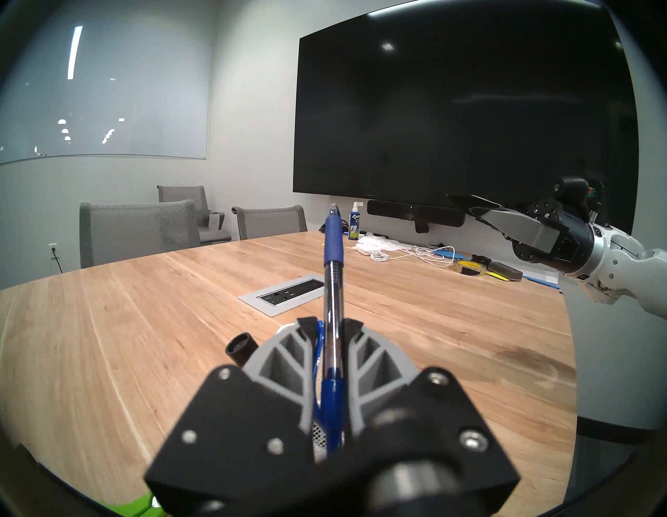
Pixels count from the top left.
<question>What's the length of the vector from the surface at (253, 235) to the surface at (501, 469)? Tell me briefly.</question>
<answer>123.1 centimetres or so.</answer>
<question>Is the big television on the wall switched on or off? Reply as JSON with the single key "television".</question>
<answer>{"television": "off"}</answer>
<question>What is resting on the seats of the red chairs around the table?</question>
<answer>The chairs around the table are grey, not red, and nothing can be seen resting on their seats.</answer>
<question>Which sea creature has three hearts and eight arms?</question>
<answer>The octopus has three hearts and eight arms.</answer>
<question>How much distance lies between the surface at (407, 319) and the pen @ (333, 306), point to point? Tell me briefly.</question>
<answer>About 43.4 centimetres apart.</answer>
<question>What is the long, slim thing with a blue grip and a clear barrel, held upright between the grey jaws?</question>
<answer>a pen</answer>
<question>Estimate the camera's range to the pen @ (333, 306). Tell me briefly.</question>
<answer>Approximately 11.7 centimetres.</answer>
